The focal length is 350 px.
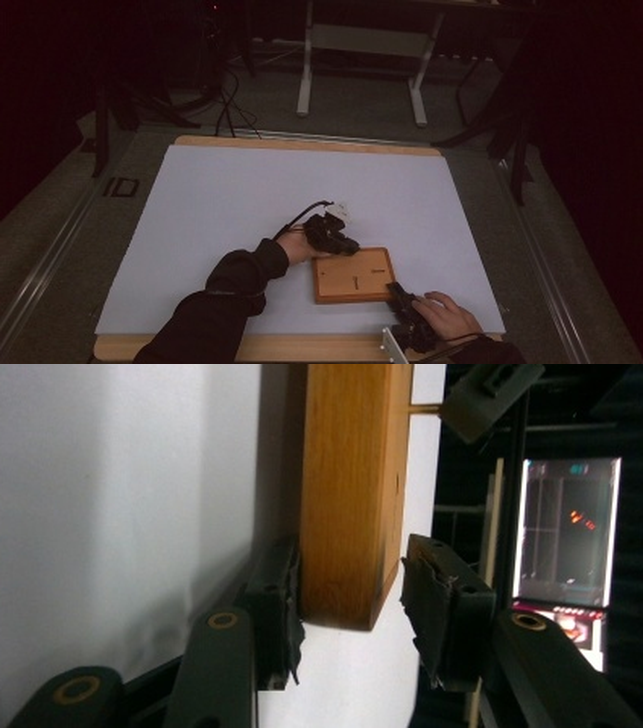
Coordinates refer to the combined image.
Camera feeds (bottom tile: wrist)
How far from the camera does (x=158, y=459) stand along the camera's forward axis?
7.1 cm

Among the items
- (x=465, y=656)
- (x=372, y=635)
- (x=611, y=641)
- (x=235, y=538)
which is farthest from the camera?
(x=611, y=641)

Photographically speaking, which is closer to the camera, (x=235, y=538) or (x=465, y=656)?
(x=465, y=656)

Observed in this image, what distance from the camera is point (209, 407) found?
0.271 feet

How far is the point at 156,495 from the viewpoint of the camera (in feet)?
0.235

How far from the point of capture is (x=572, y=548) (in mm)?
1602

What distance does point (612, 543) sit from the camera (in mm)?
1561

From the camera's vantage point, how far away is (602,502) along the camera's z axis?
5.150ft

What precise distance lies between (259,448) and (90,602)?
61 mm

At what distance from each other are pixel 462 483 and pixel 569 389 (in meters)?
0.581

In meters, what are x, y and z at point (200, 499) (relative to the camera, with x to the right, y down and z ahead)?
(-0.029, -0.011, 0.083)

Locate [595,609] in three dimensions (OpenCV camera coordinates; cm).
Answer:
(121.9, 28.2, 156.6)

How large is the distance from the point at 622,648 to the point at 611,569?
35.1cm

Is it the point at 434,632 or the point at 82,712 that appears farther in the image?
the point at 434,632

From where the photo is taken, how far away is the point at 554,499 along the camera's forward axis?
1.631 meters

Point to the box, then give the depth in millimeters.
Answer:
[352, 492], 84 millimeters

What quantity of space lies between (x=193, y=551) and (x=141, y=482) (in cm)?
2.0

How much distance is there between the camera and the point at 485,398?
0.505 feet
